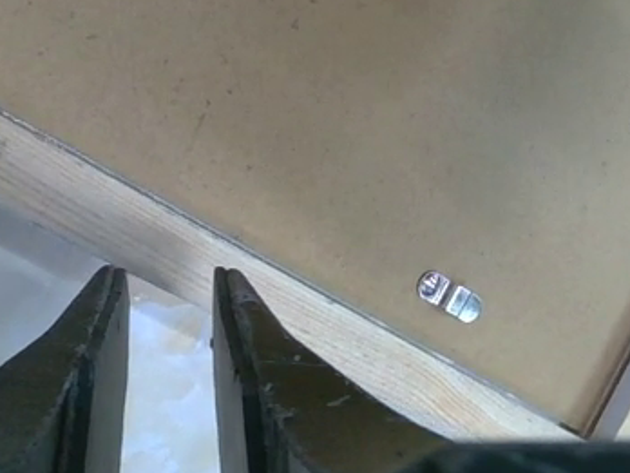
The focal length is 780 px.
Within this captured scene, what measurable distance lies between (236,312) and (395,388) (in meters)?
0.09

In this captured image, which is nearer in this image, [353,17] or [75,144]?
[75,144]

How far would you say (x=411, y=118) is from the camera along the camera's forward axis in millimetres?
195

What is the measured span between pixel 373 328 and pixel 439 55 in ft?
0.22

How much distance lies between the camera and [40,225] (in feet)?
0.47

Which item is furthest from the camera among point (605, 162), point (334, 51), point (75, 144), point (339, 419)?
point (605, 162)

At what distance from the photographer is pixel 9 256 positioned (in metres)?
0.16

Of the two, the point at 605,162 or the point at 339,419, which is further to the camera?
the point at 605,162

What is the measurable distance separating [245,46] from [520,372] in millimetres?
131

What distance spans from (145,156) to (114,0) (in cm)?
3.2

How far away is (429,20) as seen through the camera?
0.625 ft

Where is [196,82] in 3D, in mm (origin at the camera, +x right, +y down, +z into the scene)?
(-25, -32, 161)

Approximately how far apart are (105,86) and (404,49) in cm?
7.4

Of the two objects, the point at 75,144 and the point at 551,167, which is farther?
the point at 551,167

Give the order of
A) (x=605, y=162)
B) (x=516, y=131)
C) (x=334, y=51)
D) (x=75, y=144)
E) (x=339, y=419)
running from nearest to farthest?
(x=339, y=419) < (x=75, y=144) < (x=334, y=51) < (x=516, y=131) < (x=605, y=162)

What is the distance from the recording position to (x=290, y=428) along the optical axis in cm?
7.8

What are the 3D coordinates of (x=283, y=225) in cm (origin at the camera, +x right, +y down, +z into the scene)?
(-0.8, -0.3, 18.2)

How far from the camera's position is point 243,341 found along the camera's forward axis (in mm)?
107

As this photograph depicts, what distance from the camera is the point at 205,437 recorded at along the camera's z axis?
19.7 cm

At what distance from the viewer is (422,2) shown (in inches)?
7.40

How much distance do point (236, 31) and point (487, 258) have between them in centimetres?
9.8

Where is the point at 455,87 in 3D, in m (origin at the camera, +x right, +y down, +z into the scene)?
(0.033, -0.037, 0.200)

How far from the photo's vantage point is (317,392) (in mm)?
91
